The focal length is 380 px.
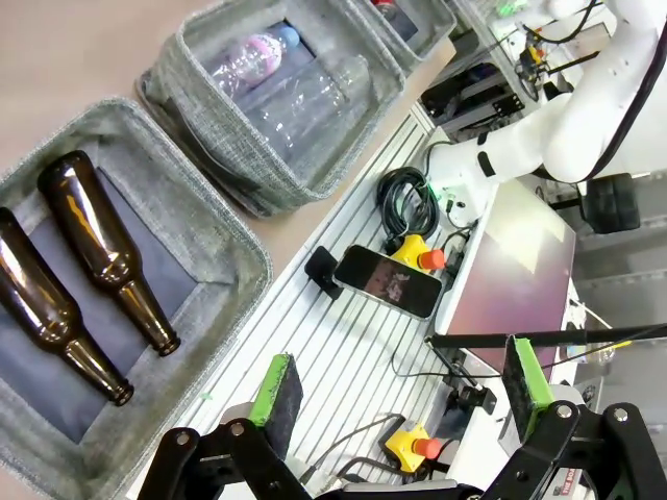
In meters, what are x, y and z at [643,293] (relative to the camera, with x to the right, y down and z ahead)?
(2.721, 0.330, 2.522)

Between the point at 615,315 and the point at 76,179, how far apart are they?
3768mm

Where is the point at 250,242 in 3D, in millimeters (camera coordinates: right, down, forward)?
(-73, -12, 325)

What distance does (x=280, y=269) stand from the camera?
42.4 centimetres

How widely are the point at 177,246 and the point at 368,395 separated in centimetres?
46.5

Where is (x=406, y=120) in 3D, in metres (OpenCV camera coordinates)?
(0.174, -0.325, 0.857)

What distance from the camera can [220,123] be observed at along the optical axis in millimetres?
316

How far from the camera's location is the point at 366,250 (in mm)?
601

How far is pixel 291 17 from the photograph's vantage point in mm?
461

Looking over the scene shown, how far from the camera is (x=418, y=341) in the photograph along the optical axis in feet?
2.533

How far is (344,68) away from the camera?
50.2 cm

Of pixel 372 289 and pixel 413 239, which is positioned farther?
pixel 413 239

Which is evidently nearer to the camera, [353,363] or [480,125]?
[353,363]

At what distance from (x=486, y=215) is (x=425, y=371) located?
16.75 inches

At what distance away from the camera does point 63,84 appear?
11.38 inches

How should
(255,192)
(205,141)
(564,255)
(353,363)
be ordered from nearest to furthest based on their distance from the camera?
(205,141) < (255,192) < (353,363) < (564,255)

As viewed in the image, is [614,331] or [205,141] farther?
[614,331]

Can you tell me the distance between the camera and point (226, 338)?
0.968 ft

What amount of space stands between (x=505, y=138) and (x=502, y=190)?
0.328 meters

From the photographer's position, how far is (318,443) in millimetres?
575

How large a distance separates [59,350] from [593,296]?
377.7 cm

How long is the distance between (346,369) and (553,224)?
836 millimetres

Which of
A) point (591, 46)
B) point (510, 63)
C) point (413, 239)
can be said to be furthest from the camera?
point (591, 46)
